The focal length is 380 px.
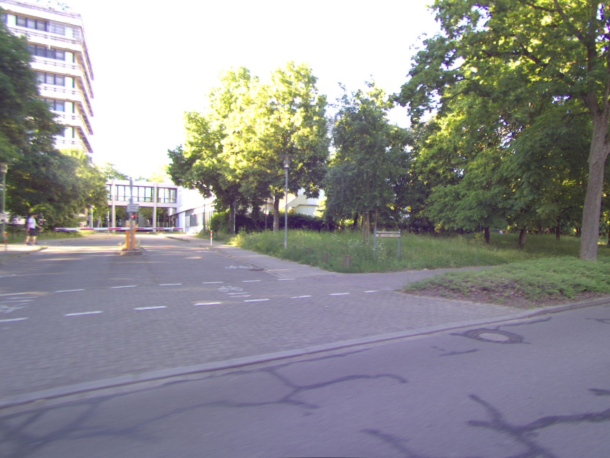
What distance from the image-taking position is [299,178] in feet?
79.6

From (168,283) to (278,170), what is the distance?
52.3 ft

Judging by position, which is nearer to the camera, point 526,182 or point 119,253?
point 119,253

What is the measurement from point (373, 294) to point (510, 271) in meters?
3.36

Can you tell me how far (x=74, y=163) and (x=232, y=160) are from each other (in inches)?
715

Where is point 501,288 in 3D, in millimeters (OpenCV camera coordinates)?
(4337, 1267, 8044)

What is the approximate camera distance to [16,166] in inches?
1187

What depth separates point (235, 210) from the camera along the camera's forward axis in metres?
34.0

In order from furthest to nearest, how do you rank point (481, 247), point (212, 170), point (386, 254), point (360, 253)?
point (212, 170) > point (481, 247) > point (386, 254) > point (360, 253)

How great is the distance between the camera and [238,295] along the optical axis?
784cm

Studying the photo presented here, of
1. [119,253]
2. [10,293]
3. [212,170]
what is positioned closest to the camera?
[10,293]

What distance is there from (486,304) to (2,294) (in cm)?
951

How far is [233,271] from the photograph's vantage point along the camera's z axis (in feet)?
35.6

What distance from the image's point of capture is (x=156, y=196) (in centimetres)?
8062

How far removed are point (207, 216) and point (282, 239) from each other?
95.3 ft

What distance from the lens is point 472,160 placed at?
2025 cm

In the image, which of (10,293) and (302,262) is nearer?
(10,293)

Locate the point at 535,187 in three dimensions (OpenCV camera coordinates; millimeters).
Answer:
(10387, -1810, 16373)

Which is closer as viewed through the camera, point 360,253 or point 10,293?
point 10,293

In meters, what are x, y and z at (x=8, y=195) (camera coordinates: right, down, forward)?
(-23.22, -2.52, 30.84)

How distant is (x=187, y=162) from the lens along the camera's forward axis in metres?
30.7

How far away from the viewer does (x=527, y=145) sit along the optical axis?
1594cm

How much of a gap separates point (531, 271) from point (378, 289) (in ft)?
12.3
